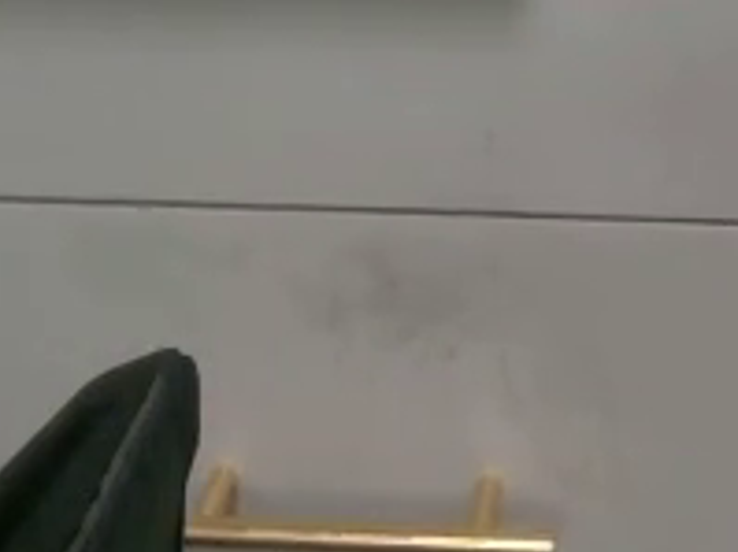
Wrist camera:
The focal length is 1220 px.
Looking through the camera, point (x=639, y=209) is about 13.1in away.
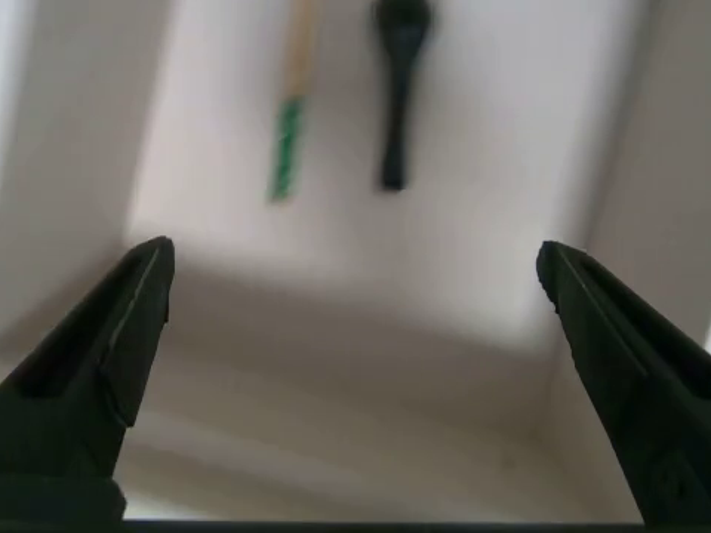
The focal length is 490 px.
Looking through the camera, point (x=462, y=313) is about 14.5in away.
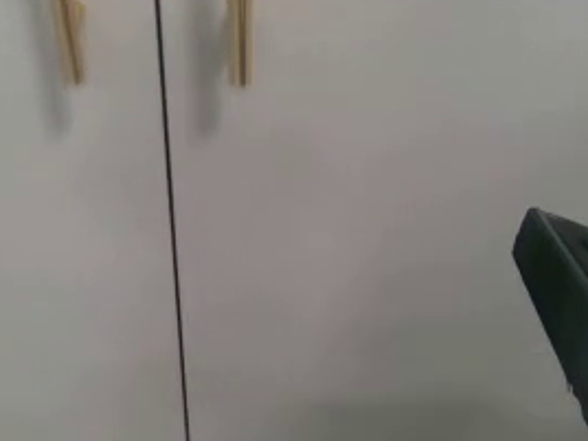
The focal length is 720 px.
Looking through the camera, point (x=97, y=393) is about 21.1in away.
